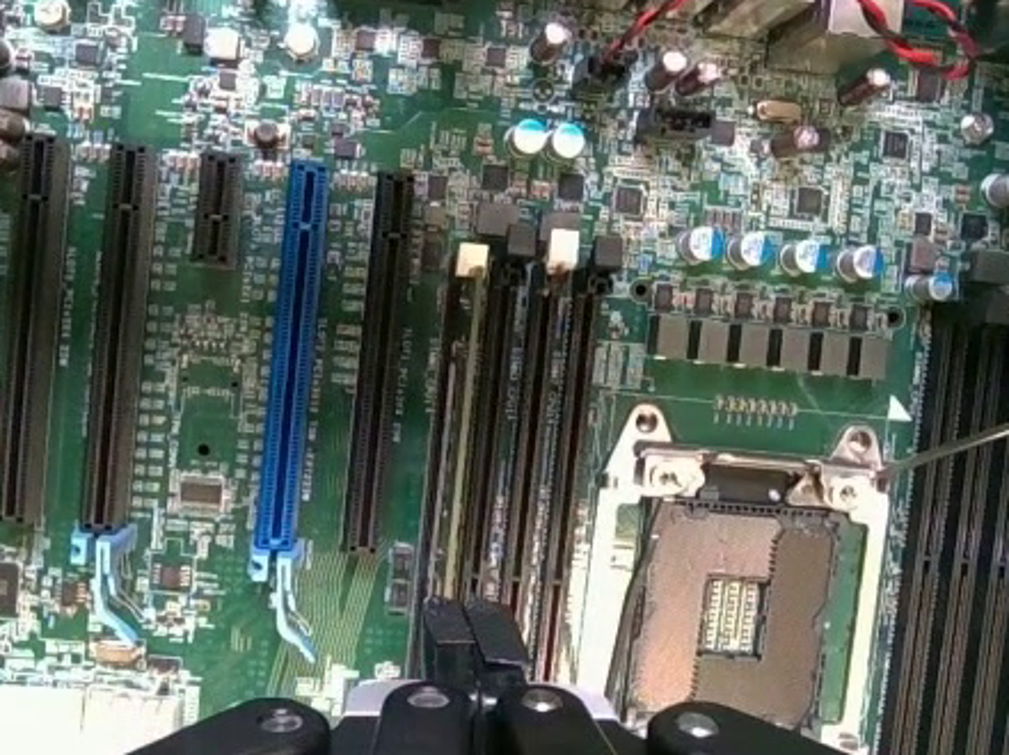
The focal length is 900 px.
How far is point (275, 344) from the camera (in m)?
0.209
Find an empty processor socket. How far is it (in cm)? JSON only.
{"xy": [744, 591], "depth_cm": 22.8}
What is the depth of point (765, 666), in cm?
22.8
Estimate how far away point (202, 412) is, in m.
0.218
